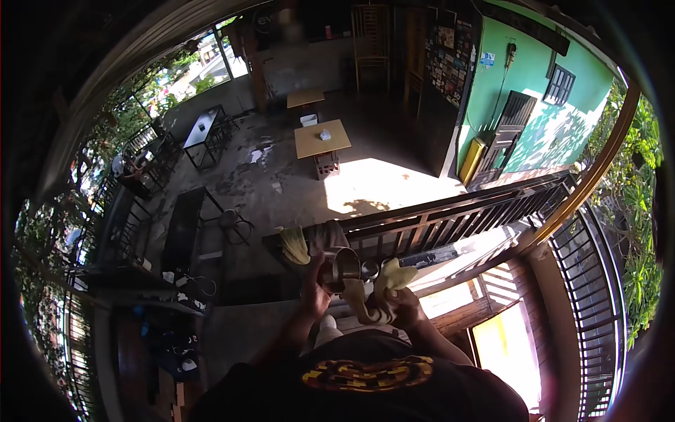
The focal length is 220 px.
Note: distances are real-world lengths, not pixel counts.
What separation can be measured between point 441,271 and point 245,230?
6.903 ft

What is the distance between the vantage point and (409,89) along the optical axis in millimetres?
2660

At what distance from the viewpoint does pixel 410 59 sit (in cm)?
214.8

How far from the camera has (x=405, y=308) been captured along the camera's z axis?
1.143 ft

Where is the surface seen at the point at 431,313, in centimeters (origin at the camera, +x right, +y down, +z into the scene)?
(63.9, 67.8, 129.0)

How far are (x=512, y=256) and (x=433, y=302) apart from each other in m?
0.857

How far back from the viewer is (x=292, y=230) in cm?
80.9

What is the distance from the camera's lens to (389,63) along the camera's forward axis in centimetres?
276.8

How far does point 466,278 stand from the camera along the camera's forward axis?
1.454m

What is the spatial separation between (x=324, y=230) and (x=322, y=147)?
1.606m

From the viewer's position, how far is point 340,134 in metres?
2.329

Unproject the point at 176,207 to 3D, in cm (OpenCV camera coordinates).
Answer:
(-188.4, -9.6, 199.2)

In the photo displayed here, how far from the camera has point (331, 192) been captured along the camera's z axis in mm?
2628

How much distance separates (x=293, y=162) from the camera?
2.997m

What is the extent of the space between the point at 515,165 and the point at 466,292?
2.509m

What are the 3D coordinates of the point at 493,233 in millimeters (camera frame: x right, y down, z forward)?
(1093, 126, 1242)
